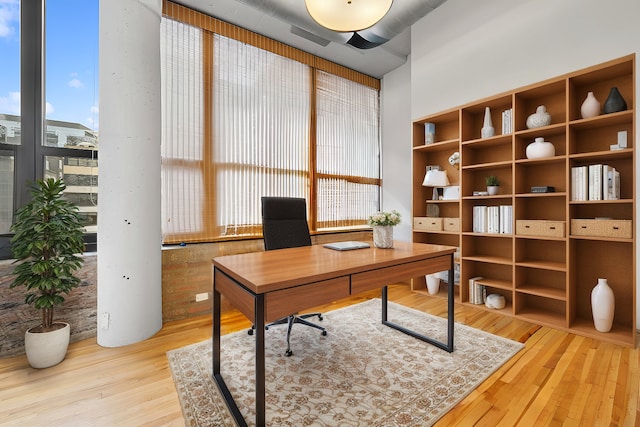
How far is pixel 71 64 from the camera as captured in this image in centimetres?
265

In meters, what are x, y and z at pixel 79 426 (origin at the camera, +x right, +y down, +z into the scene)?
(-1.25, 1.10, 1.48)

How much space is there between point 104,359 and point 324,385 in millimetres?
1679

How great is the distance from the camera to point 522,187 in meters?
2.98

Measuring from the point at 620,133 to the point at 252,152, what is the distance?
3.54 meters

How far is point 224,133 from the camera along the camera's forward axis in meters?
3.38

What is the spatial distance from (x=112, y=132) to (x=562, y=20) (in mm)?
4114

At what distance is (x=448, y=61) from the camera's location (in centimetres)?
352

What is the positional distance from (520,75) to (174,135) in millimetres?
3643

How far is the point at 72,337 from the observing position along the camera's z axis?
7.93ft

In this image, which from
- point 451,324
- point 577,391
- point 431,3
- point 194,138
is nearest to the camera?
point 577,391

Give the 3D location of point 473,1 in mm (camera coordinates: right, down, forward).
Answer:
(1754, -2423, 3275)

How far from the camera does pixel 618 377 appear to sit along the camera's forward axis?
185cm

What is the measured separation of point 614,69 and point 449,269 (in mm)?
2185

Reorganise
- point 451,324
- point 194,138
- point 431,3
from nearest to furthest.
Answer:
point 451,324, point 431,3, point 194,138

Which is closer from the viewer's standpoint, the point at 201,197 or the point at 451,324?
the point at 451,324

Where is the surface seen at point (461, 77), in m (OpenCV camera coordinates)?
(1.67, -1.60, 3.38)

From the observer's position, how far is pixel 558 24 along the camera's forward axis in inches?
105

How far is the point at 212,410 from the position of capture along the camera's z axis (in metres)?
1.60

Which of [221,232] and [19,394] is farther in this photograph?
[221,232]

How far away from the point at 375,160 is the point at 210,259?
3.14 metres

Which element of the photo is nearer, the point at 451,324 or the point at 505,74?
the point at 451,324

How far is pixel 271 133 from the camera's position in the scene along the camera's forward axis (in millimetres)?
3748
